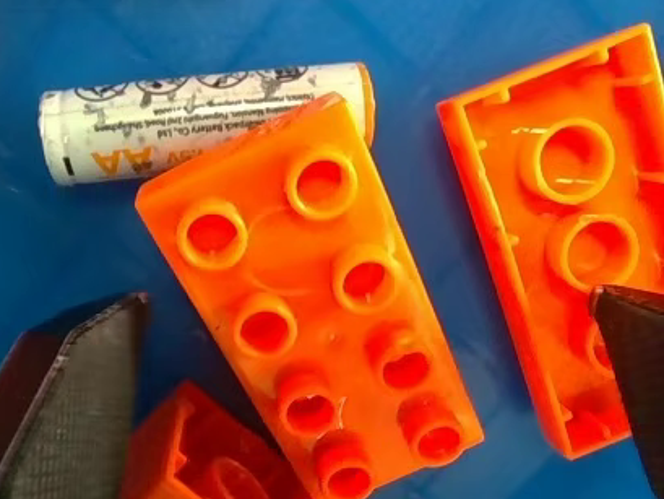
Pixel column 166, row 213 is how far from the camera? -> 84 mm.
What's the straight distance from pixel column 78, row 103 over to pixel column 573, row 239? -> 80 mm.
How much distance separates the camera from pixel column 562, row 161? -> 106 mm.
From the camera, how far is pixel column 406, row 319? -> 93 mm.
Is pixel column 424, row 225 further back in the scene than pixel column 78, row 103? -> Yes.
